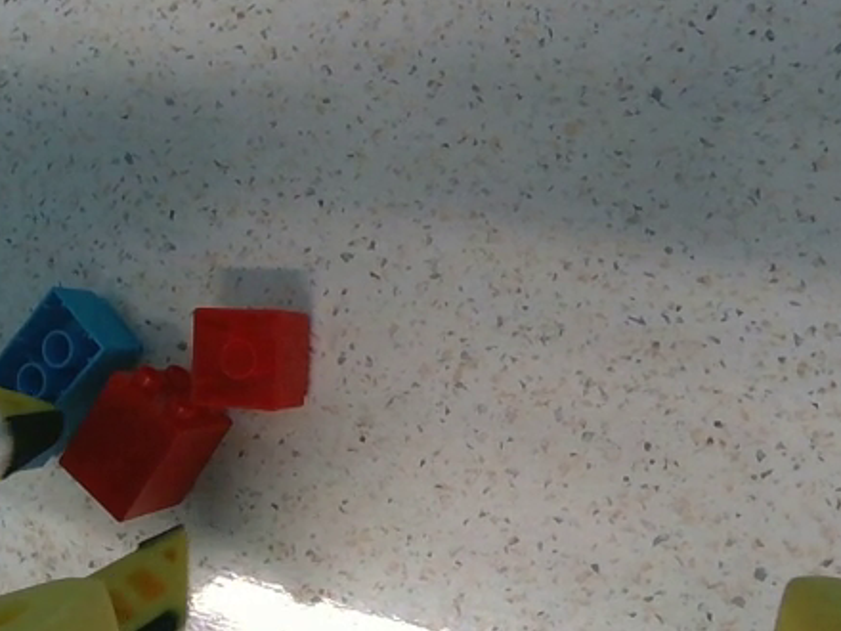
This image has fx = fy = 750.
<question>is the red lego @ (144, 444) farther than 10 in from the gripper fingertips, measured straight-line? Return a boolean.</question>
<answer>false</answer>
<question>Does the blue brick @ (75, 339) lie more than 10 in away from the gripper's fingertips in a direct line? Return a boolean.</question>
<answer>false</answer>
